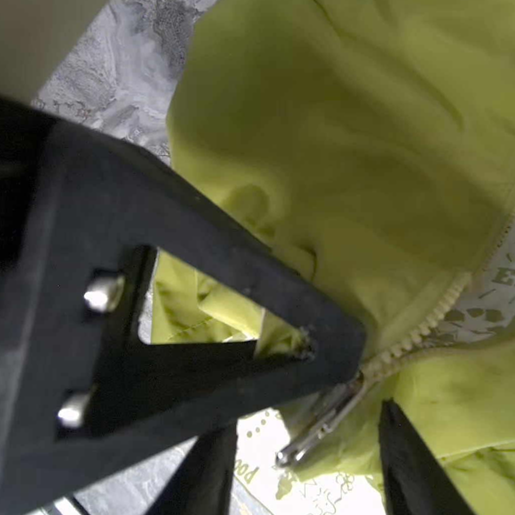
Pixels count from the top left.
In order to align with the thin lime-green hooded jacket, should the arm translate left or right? right
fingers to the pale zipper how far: 0.010 meters
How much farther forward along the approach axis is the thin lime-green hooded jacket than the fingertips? 0.192 meters
